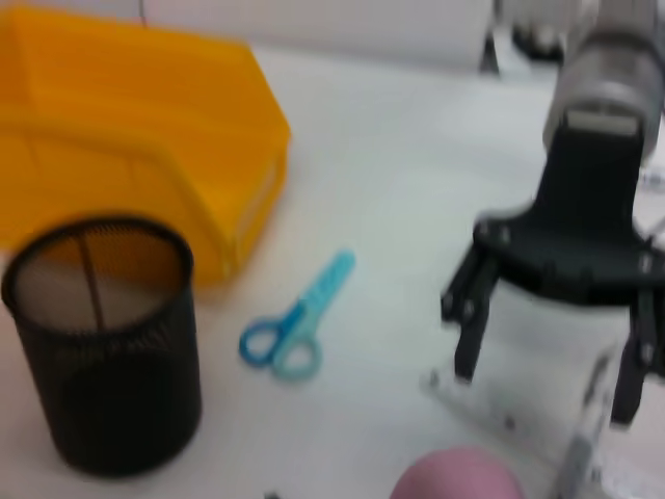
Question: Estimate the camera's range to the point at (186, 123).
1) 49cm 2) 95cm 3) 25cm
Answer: 1)

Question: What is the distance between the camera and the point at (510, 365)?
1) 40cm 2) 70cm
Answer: 1)

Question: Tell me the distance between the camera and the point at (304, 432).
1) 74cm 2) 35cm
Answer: 2)

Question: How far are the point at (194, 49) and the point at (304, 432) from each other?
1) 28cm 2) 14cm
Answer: 1)

